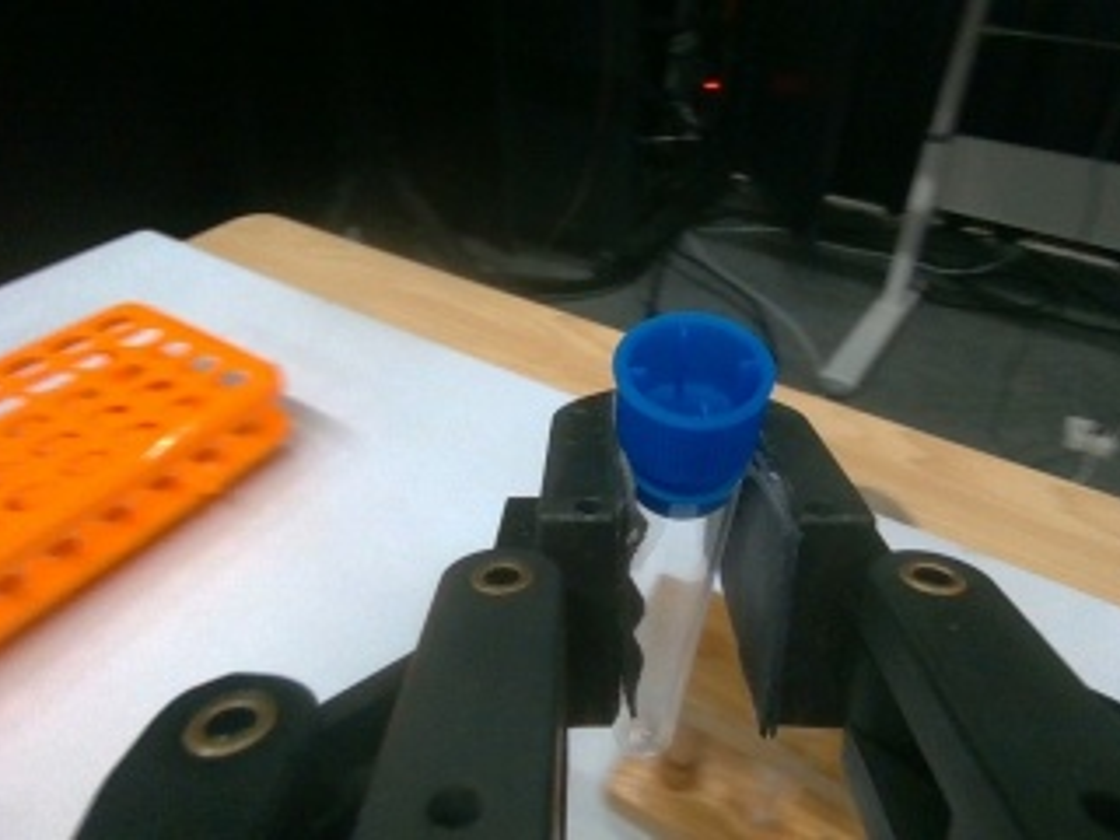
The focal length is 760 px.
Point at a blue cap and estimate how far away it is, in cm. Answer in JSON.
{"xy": [694, 365], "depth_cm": 7.3}
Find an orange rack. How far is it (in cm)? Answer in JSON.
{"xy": [29, 467], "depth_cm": 30.1}
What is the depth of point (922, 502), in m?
0.386
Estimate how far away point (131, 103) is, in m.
1.173
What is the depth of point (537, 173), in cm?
153.4
